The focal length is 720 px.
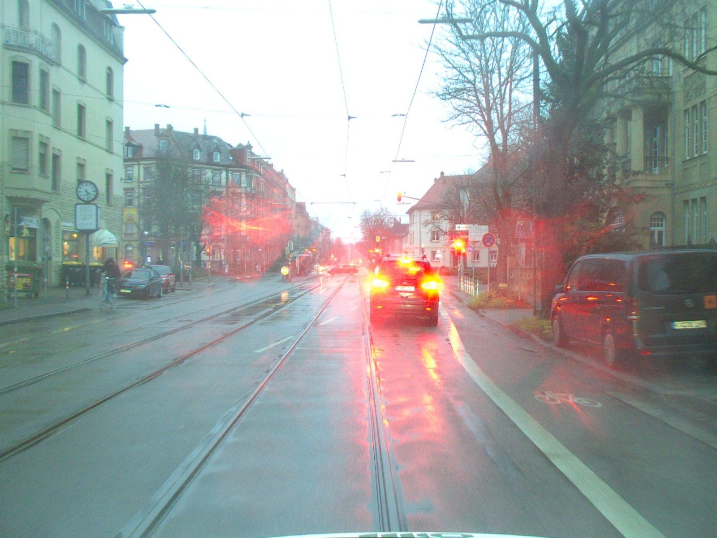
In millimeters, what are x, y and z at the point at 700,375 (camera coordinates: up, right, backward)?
(-1532, 5190, -10839)

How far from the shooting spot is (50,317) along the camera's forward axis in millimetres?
23091

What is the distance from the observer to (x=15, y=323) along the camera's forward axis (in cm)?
2053

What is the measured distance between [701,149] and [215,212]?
2273 inches

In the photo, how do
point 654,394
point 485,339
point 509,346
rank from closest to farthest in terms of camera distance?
point 654,394 → point 509,346 → point 485,339

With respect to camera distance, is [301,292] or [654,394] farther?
[301,292]

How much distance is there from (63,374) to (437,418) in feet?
18.8

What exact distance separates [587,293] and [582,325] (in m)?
0.48

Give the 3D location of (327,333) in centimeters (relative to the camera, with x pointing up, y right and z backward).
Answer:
(-139, -71, -1646)

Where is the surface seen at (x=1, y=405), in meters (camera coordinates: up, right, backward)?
(-1.41, -3.88, -7.99)

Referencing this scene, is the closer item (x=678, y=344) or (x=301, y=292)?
(x=678, y=344)

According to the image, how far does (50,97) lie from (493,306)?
25016 mm

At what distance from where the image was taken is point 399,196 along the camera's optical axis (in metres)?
48.8

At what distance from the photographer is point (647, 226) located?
113ft

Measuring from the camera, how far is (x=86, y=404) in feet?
26.4

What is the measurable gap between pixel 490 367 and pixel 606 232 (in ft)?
75.3

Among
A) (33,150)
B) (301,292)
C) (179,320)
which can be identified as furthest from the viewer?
(301,292)

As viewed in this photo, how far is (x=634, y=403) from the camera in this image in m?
8.85

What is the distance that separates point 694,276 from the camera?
11.0 meters

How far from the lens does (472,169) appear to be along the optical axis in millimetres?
48405

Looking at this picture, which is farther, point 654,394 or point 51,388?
point 654,394

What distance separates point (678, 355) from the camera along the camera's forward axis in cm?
1100

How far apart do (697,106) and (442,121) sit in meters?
11.7
